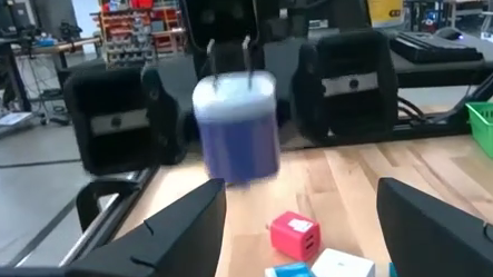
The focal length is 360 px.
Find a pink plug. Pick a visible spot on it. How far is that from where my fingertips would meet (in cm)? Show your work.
Where the fingertips would meet: pixel (304, 190), depth: about 11.0 cm
Pink plug: pixel (294, 236), depth: about 33.9 cm
Ahead = object depth - fingertip depth = 33.9 - 11.0 = 22.9 cm
Right of the fingertips: about 1.2 cm
Down from the fingertips: about 8.3 cm
Total distance = sqrt(ahead^2 + right^2 + down^2) = sqrt(22.9^2 + 1.2^2 + 8.3^2) = 24.4 cm
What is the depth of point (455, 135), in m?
0.602
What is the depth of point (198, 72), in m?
0.197
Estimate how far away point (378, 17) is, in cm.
95.4
